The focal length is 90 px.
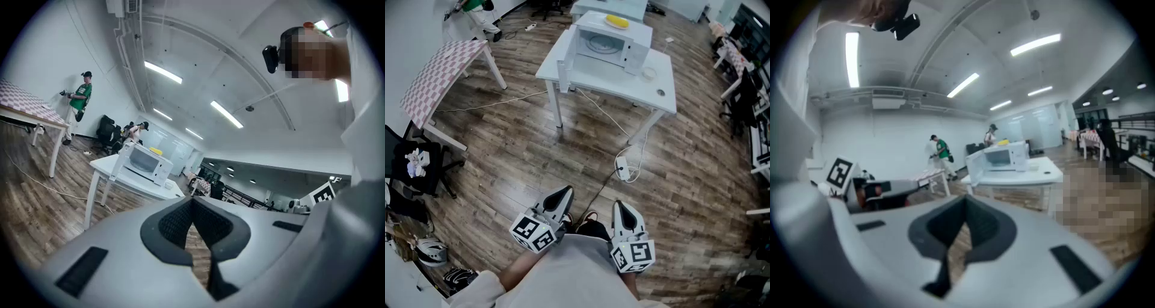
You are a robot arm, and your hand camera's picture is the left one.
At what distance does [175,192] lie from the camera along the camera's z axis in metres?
0.920

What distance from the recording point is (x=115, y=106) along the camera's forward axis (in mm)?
3092

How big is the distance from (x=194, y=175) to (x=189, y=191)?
2.776 ft

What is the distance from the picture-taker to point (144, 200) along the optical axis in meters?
1.631

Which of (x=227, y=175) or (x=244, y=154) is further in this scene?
(x=227, y=175)

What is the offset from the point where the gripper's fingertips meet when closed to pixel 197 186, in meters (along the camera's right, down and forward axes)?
(0.197, 1.348, 3.504)

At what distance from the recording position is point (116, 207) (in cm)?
99.1

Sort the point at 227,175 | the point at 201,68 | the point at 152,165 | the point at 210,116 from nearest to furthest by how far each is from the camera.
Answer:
the point at 152,165 < the point at 201,68 < the point at 210,116 < the point at 227,175

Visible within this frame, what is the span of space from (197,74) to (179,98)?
6.820ft

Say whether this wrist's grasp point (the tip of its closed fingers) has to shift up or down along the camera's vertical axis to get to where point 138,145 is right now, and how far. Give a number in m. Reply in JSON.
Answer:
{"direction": "up", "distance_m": 0.121}

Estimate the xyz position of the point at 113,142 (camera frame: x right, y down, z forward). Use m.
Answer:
(-3.106, -0.401, 2.917)

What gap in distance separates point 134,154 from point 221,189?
6.615 feet

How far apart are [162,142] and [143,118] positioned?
7.050 feet

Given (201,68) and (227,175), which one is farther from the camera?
(227,175)

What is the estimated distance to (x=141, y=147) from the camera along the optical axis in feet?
2.586

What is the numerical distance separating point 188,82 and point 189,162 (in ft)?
15.627

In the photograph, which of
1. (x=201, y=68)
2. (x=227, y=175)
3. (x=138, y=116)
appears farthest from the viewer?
(x=227, y=175)

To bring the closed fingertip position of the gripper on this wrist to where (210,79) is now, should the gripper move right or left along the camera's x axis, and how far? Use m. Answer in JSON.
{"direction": "right", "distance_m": 0.577}

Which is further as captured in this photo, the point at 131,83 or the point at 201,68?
the point at 131,83

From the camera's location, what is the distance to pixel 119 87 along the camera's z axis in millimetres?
2629

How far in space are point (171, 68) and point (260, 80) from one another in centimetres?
295.3

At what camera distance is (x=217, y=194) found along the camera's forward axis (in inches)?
84.16

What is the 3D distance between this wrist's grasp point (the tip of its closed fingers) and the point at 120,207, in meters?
1.651

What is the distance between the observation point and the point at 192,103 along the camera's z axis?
4246 mm

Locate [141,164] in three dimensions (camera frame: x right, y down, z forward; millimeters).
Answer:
(-608, 140, 1009)

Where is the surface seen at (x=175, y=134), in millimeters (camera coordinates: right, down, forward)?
(-1136, -1225, 6044)

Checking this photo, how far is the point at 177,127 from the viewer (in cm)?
607.5
